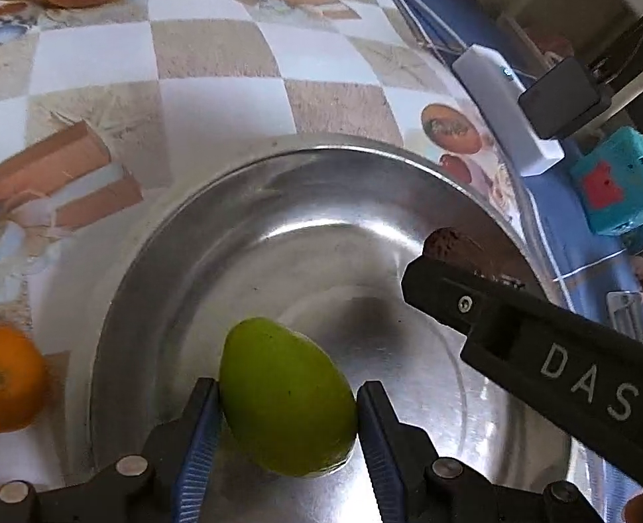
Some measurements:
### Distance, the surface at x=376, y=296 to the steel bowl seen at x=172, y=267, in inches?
about 3.7 in

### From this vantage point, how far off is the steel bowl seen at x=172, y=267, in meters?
about 0.138 m

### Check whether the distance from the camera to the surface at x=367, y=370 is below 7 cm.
nope

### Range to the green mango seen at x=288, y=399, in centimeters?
about 10.2 cm

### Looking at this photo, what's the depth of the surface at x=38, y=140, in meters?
about 0.143 m

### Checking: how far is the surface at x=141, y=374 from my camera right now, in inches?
about 4.9 in

